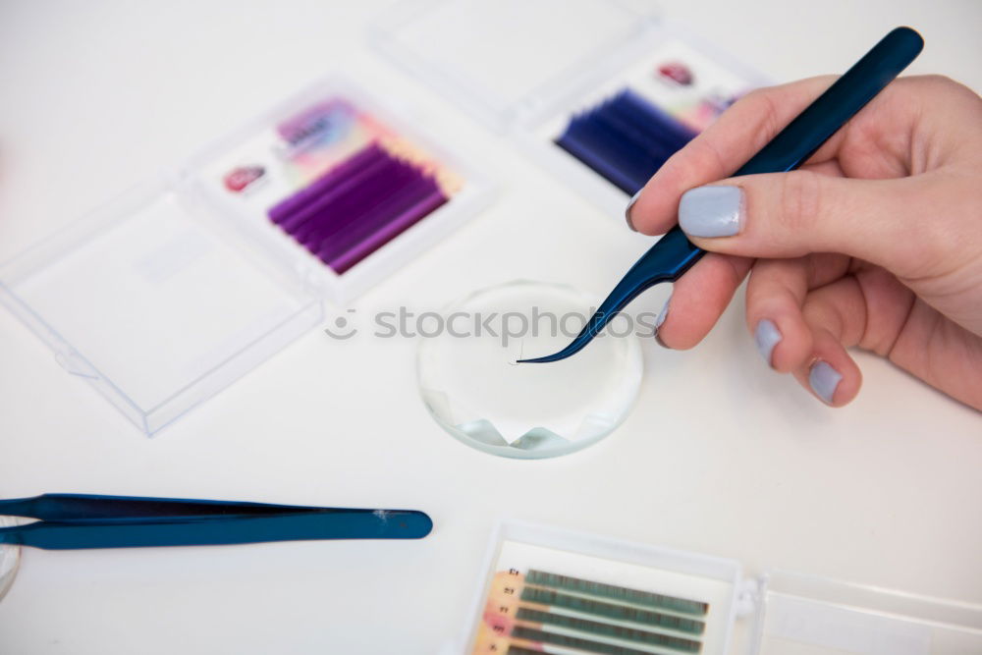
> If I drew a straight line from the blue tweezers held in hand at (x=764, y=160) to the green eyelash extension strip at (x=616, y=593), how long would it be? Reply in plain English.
A string stretched from the blue tweezers held in hand at (x=764, y=160) to the green eyelash extension strip at (x=616, y=593) would measure 105 mm.
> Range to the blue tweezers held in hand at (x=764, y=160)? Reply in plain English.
The blue tweezers held in hand at (x=764, y=160) sits 329 mm from the camera.
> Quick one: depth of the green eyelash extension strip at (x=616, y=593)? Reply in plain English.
The depth of the green eyelash extension strip at (x=616, y=593) is 307 mm.
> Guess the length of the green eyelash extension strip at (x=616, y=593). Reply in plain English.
Judging from the image, the green eyelash extension strip at (x=616, y=593) is about 40 mm long.
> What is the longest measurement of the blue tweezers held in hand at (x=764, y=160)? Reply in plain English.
The object referred to as the blue tweezers held in hand at (x=764, y=160) is roughly 119 mm long.
